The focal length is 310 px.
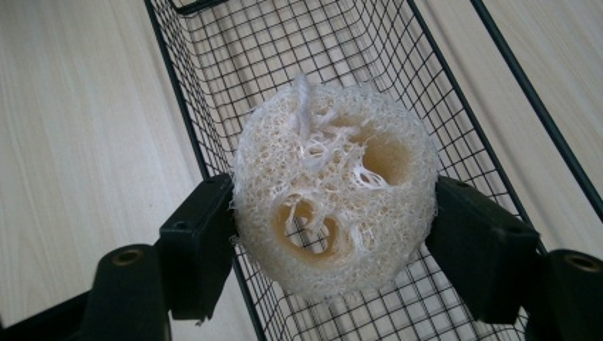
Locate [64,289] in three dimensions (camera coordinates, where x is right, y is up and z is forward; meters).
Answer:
(-0.179, -0.090, 0.232)

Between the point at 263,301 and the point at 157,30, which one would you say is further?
the point at 263,301

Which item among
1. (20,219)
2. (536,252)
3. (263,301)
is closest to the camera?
(536,252)

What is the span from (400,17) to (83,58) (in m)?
0.278

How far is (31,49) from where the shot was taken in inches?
10.74

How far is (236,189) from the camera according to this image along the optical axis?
76mm

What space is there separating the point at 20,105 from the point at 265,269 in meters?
0.307

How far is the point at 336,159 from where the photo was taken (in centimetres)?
7.3

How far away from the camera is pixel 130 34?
0.893ft

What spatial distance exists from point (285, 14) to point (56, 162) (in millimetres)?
229

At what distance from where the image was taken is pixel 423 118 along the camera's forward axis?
0.249m

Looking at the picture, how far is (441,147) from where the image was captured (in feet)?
0.799

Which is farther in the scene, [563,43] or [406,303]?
[563,43]

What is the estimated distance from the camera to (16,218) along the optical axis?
24.3cm

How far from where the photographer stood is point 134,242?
237 mm

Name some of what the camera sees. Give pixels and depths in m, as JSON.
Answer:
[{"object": "basket", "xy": [214, 70], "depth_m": 0.263}, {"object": "loofah sponge", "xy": [333, 192], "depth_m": 0.071}]

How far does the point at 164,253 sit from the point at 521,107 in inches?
11.11

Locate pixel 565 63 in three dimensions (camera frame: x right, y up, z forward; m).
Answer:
(0.216, 0.088, 0.251)
